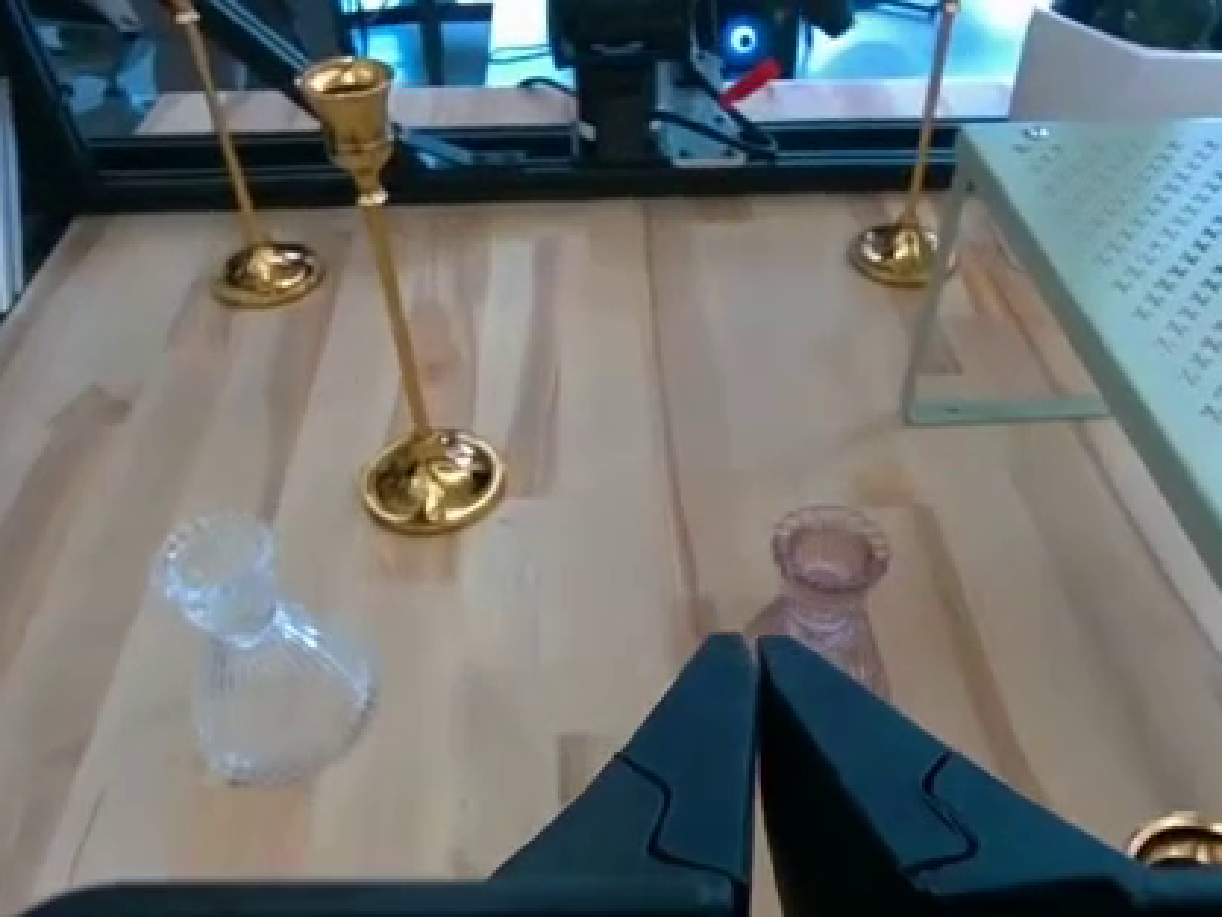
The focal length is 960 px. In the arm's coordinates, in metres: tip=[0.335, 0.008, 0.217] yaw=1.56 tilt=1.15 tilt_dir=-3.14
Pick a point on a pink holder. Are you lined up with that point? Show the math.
Pink holder: pixel (829, 574)
Going straight down, the gripper lands: below the picture
Gap right in the picture ≈ 0.032 m
Gap up in the picture ≈ 0.143 m
Picture right, in the arm's axes = (cos(yaw), sin(yaw)) = (cos(1.56), sin(1.56)) = (0.011, 1.000)
Picture up, in the arm's axes = (-sin(yaw), cos(yaw)) = (-1.000, 0.011)
Move = gap right · picture right + gap up · picture up = 0.032 · (0.011, 1.000) + 0.143 · (-1.000, 0.011) = (-0.143, 0.034) m
Target = tip + move = (0.335, 0.008) + (-0.143, 0.034) = (0.192, 0.042) m
Length of the move = √((-0.143)² + 0.034²) = 0.147 m
Lined up (within 0.02 m)? 0.147 ≥ 0.02, so no
